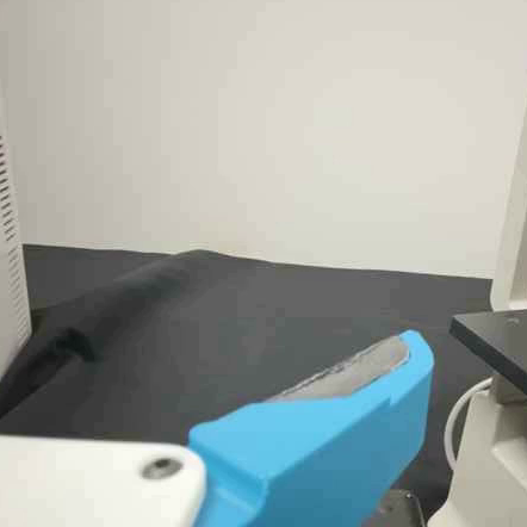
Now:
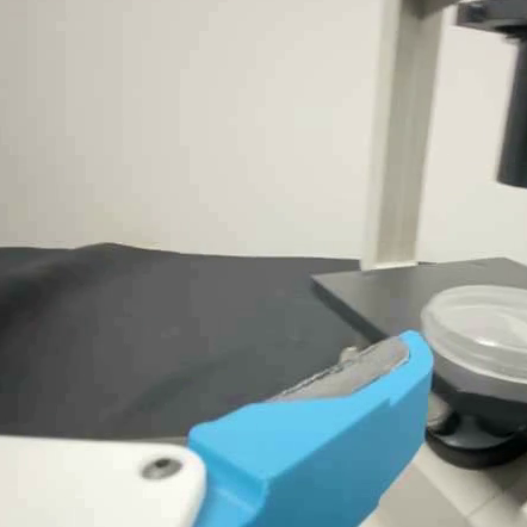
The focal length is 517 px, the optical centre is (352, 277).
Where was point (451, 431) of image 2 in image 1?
out of view
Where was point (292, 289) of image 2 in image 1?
[384, 307]
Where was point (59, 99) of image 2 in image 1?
[167, 111]
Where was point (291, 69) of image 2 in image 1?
[393, 83]
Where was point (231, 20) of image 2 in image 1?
[337, 34]
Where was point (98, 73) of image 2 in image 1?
[205, 86]
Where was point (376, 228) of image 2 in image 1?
[512, 263]
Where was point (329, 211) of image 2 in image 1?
[421, 227]
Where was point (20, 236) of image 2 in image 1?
[123, 241]
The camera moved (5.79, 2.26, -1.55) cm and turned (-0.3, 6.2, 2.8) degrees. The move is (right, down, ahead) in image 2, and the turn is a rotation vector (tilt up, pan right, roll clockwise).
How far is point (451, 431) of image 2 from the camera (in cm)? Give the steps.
Match in image 1: out of view, so can't triangulate
Depth ≈ 30.2 cm
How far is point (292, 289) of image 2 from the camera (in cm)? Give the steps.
Match in image 1: (384, 307)
Lens distortion: small
Corrected for the turn = (384, 307) rotated by (0.3, -6.2, -2.8) degrees = (329, 304)
Shift in x = 329 - 292 = 37 px
Pixels from centre = 329 - 352 = -23 px
Depth = (focal length · move right - pixels from centre · move ahead) / shift = (517 · 5.79 - (-23) · (-1.55)) / 37 = (2993.43 - 35.65) / 37 = 2957.78 / 37 = 79.9 cm
